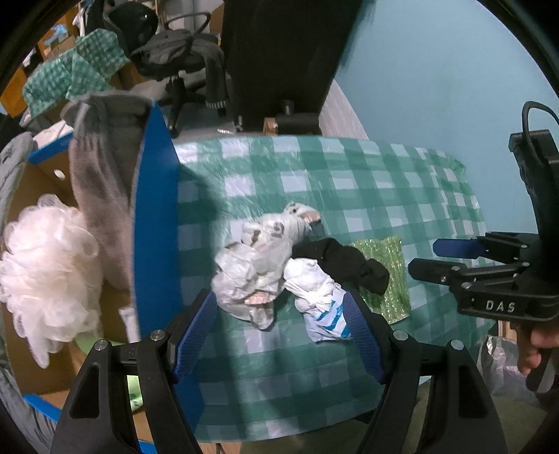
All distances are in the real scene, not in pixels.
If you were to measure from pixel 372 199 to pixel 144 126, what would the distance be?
11.25 inches

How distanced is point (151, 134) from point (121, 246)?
10.9 cm

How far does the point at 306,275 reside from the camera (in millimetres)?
188

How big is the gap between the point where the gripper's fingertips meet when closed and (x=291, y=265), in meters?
0.063

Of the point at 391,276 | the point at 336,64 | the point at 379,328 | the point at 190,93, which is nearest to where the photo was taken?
the point at 379,328

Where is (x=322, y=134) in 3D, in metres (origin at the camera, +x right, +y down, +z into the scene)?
(0.247, -0.566, 1.094)

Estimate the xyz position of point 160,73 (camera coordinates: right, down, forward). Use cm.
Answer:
(-55.5, -76.5, 68.3)

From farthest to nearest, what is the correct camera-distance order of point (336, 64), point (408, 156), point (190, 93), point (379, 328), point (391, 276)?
point (190, 93) → point (336, 64) → point (408, 156) → point (391, 276) → point (379, 328)

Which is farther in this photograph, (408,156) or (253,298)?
(408,156)

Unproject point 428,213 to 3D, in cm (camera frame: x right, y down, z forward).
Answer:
(24.6, -3.5, 28.8)

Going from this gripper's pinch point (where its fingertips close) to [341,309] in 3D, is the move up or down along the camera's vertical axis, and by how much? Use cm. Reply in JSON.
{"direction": "down", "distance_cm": 3.0}

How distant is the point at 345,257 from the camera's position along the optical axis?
204mm

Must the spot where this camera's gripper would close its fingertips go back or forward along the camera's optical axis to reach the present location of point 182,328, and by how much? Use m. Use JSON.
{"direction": "back", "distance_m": 0.054}

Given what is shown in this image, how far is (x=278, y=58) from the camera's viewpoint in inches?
26.99

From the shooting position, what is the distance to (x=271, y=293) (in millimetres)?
198

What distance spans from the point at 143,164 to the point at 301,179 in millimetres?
192

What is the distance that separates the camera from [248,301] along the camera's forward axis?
0.195m

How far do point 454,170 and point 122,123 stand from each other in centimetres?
55.4

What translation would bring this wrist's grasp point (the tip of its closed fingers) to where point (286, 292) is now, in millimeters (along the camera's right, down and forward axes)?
(9, 27, 95)

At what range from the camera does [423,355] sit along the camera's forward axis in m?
0.061

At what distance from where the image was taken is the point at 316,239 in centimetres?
24.8

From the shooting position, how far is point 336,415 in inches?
7.25

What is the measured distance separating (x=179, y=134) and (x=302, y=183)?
116.8 centimetres

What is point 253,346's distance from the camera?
204 millimetres

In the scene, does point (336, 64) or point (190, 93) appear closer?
point (336, 64)

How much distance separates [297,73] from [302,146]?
78.9cm

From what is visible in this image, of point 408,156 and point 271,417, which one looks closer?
point 271,417
